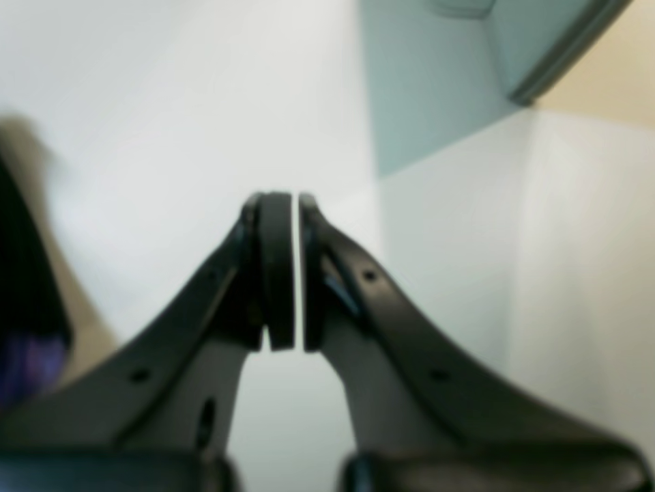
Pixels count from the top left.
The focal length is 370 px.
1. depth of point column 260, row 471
19.6 centimeters
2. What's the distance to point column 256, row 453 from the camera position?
19.9 centimeters
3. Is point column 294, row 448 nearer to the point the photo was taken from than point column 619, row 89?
yes
